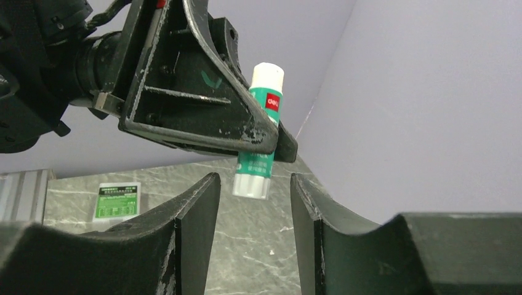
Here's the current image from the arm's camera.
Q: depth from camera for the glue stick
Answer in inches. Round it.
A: 5 inches
